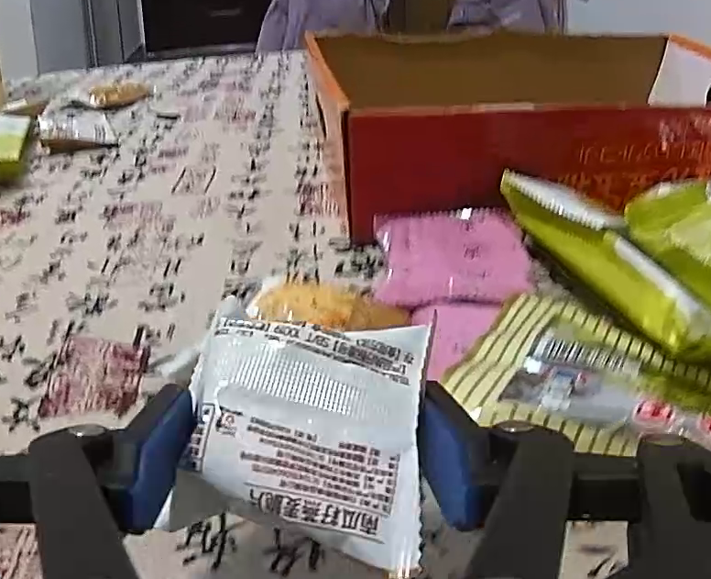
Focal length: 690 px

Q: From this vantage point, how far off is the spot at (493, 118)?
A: 31.7 cm
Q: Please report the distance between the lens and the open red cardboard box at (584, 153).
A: 33.3 cm
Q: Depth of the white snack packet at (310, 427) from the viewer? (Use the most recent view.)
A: 13.7 cm
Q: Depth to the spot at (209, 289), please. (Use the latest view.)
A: 30.8 cm
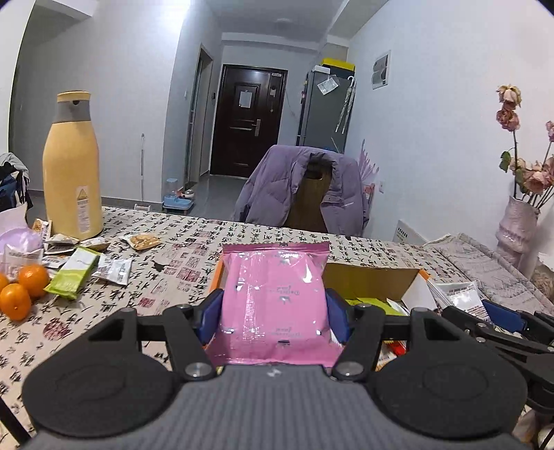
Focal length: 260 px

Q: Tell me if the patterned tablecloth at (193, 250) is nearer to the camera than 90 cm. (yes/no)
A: yes
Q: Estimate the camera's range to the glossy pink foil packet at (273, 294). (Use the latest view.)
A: 14.1 cm
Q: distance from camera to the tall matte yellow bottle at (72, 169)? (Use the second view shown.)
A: 37.6 cm
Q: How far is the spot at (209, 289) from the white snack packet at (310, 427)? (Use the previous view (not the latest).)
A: 18.3 cm
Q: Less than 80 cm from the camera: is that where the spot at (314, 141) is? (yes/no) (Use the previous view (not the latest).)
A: yes
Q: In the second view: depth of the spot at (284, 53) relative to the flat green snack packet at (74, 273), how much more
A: 351.3 cm
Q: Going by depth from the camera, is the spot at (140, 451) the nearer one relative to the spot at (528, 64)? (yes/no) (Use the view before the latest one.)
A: yes
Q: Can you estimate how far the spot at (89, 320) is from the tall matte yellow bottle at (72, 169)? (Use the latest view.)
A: 29.9 cm
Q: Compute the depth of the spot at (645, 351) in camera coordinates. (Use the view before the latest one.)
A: 23.7 cm
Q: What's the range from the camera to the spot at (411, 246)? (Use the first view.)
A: 29.6 cm
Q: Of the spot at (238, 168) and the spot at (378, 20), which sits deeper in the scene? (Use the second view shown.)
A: the spot at (238, 168)
